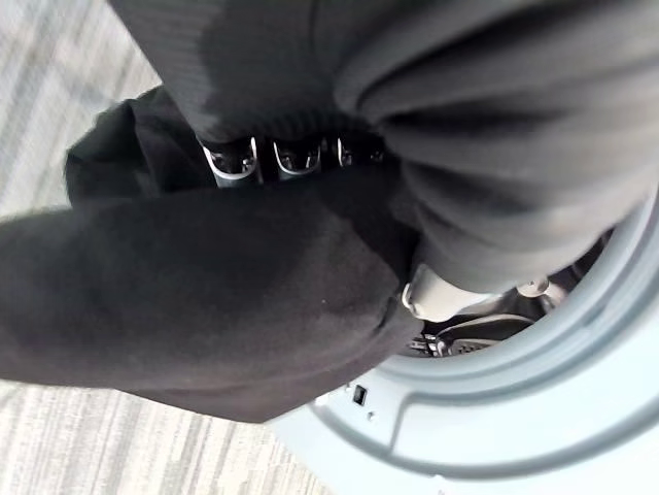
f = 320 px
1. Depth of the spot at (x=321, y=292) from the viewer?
Approximately 9.6 cm
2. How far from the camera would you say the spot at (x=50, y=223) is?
Approximately 10.0 cm
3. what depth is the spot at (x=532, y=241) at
Approximately 6.5 cm
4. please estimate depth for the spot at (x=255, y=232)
Approximately 9.7 cm
